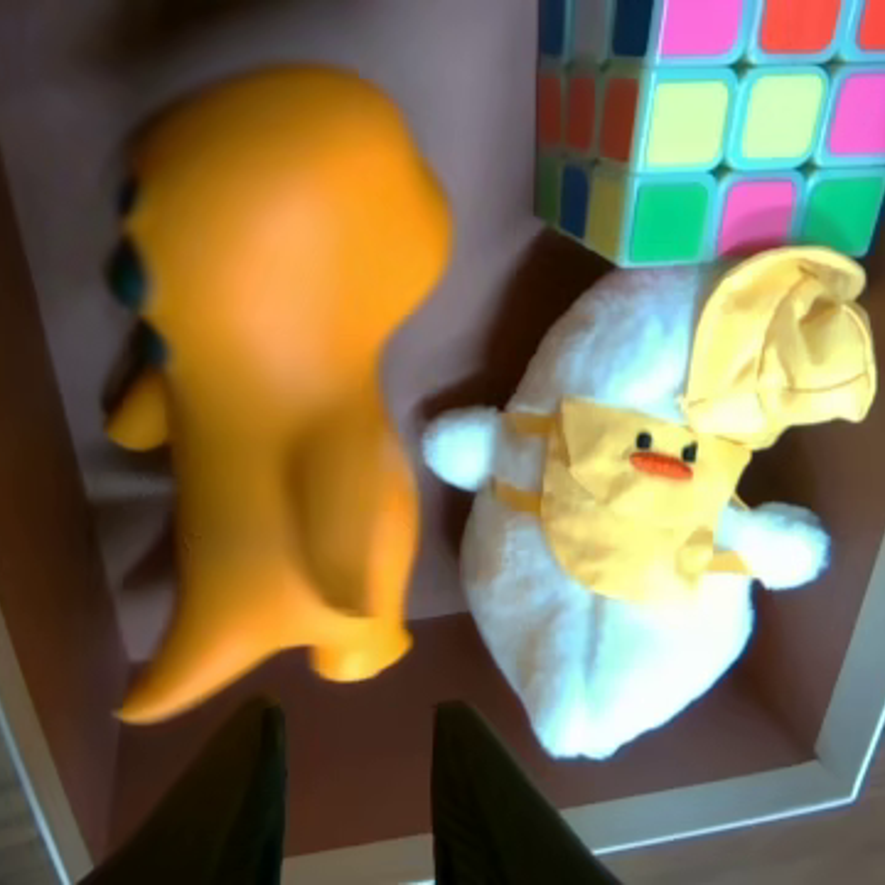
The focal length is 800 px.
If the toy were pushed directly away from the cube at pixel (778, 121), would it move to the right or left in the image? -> left
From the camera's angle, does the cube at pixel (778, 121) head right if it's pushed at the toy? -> no
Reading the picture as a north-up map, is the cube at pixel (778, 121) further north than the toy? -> yes
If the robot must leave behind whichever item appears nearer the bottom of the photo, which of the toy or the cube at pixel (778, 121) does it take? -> the cube
